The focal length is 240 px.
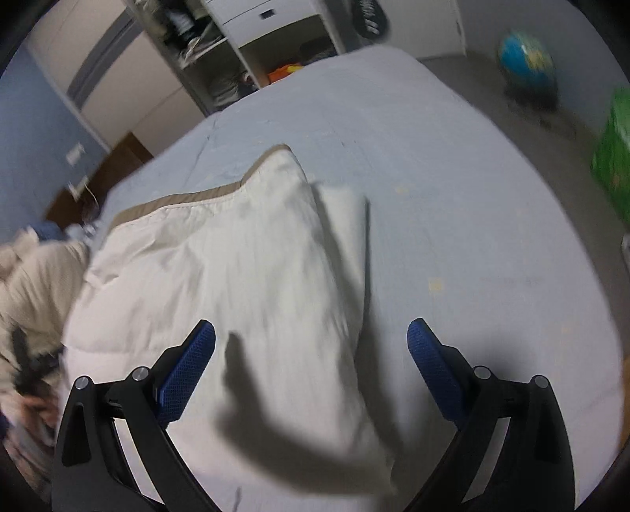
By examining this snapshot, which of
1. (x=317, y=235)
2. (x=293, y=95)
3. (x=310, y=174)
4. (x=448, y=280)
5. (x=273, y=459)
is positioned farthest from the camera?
(x=293, y=95)

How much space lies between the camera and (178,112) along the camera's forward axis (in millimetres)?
1147

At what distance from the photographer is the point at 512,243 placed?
15.9 centimetres

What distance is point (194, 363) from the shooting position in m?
0.086

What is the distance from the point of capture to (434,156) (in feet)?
0.802

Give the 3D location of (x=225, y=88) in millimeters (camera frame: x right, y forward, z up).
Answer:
(-627, 1319, 1187)

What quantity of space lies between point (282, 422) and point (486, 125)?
39.5cm

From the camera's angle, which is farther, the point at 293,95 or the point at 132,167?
the point at 132,167

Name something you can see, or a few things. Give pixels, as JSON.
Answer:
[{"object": "globe", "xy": [528, 66]}, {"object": "brown headboard", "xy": [106, 173]}]

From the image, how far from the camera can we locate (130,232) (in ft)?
0.683

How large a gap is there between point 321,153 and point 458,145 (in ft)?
0.624

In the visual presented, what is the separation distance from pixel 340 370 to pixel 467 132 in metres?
0.322

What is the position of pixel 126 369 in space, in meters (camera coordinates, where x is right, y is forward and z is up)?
(-0.139, 0.125, -0.083)

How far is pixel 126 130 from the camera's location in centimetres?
116.4

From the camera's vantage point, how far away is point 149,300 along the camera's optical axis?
14.7 cm

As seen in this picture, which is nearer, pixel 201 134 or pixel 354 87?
pixel 354 87

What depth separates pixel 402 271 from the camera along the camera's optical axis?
0.193 m
